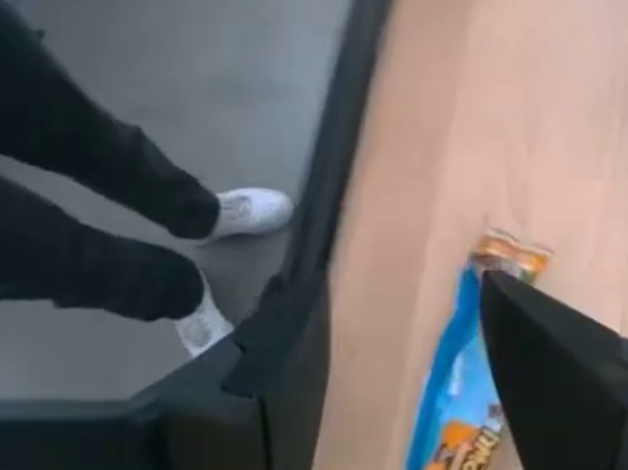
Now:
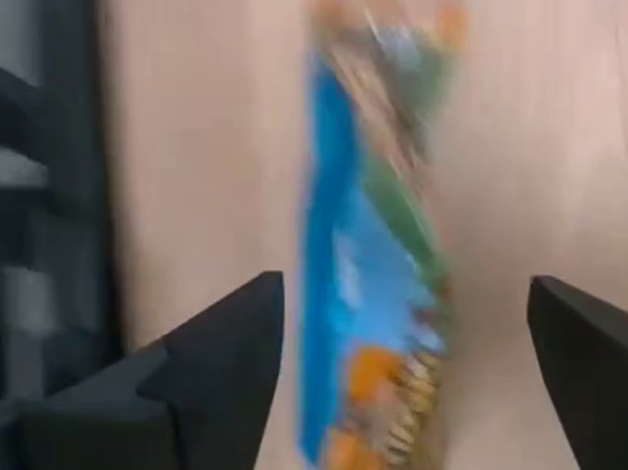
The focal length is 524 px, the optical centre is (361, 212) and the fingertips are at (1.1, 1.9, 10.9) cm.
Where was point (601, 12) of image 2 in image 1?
[618, 280]
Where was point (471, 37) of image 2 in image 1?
[546, 274]
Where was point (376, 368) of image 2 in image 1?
[459, 434]
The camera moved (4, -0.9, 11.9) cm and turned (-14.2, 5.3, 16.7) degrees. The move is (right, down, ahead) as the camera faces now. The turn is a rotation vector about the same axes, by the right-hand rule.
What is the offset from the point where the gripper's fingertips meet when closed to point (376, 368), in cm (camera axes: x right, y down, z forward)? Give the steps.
In image 1: (459, 434)
Lens distortion: small
With the camera's turn undone = (459, 434) rotated by (14.2, -5.3, -16.7) degrees = (442, 265)
Parallax in y = 265 − 368 = -103 px
Pixels from centre = 265 − 212 = 53 px
Depth = (focal length × move down − pixels from centre × move ahead) ÷ parallax = (524 × (-0.9) − 53 × 11.9) ÷ (-103) = (-471.6 − 630.7) ÷ (-103) = -1102.3 ÷ (-103) = 10.7 cm
Right of the camera = (x − centre x) × depth ÷ focal length = (376 − 361) × 10.7 ÷ 524 = 0.3 cm
Down from the camera = (y − centre y) × depth ÷ focal length = (368 − 212) × 10.7 ÷ 524 = 3.2 cm
Offset = (right, down, depth) − fingertips = (0.3, 3.2, 10.7) − (1.1, 1.9, 10.9) = (-0.8, 1.3, -0.2) cm
Between the fingers? maybe
